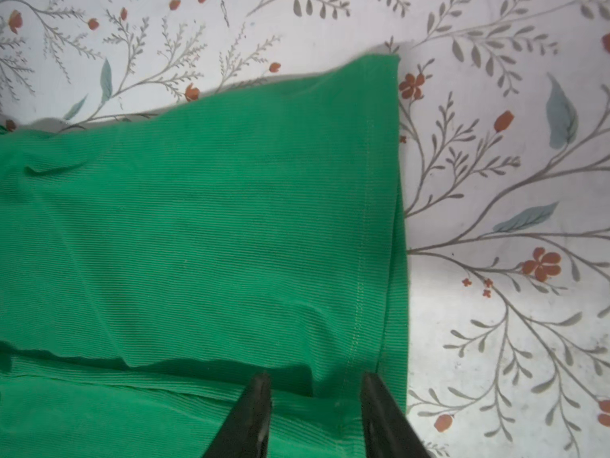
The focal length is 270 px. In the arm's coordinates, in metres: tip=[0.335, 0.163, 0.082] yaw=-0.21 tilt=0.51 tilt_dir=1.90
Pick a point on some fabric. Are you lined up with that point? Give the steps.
Fabric: pixel (162, 257)
Spot straight below the gripper: (343, 326)
Gap right in the picture ~ -0.124 m
Gap up in the picture ~ 0.034 m
Picture right, in the arm's axes = (cos(yaw), sin(yaw)) = (cos(-0.21), sin(-0.21)) = (0.978, -0.208)
Picture up, in the arm's axes = (-sin(yaw), cos(yaw)) = (0.208, 0.978)
Move = gap right * picture right + gap up * picture up = -0.124 * (0.978, -0.208) + 0.034 * (0.208, 0.978) = (-0.114, 0.059) m
New position = tip + move = (0.335, 0.163) + (-0.114, 0.059) = (0.221, 0.222) m
Length of the move = sqrt((-0.114)**2 + 0.059**2) = 0.128 m
Lined up (within 0.02 m)? 0.128 >= 0.02, so no
